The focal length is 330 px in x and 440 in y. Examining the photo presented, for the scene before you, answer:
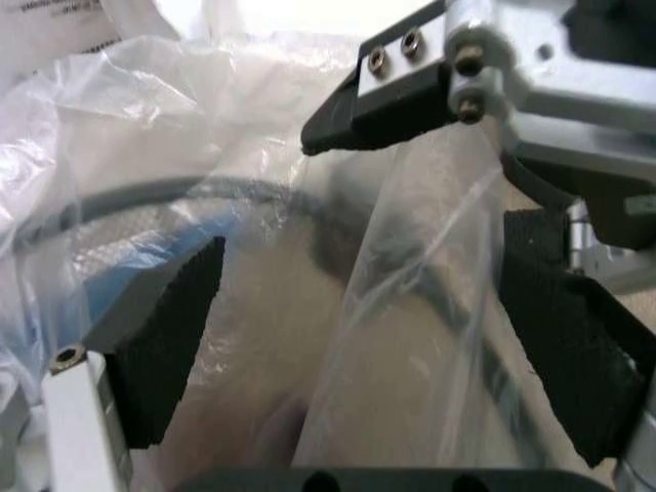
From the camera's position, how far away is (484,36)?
0.06 m

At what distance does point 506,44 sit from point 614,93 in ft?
0.06

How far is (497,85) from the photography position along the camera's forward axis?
0.07 metres

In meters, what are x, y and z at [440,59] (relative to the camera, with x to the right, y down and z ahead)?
(0.027, -0.034, 0.080)

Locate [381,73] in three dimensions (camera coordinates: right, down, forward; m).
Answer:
(0.015, -0.036, 0.092)

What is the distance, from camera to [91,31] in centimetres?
26.8

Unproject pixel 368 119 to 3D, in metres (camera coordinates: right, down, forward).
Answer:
(0.012, -0.028, 0.096)

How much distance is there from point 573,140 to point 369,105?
49mm

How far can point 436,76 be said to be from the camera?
8.0 cm

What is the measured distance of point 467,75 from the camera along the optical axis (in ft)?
0.23

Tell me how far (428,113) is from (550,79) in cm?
3.2

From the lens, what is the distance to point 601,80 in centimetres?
5.9

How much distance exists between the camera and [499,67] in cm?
6.6

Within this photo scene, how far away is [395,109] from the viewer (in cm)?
9.0

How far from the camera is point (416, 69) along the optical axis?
0.276 ft
